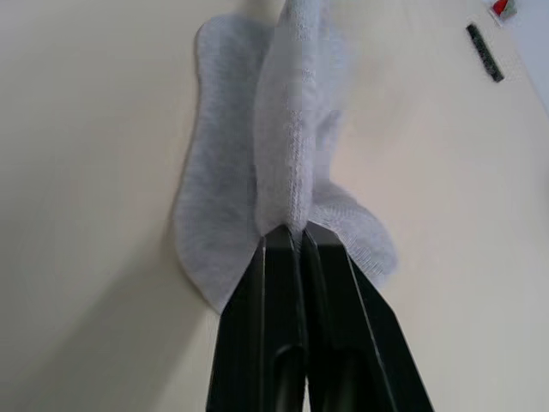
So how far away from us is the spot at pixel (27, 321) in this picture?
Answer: approx. 0.094 m
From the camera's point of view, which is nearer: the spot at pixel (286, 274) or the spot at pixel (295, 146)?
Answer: the spot at pixel (286, 274)
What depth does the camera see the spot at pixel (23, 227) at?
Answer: approx. 0.103 m
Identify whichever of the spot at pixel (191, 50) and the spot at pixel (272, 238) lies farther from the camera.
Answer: the spot at pixel (191, 50)
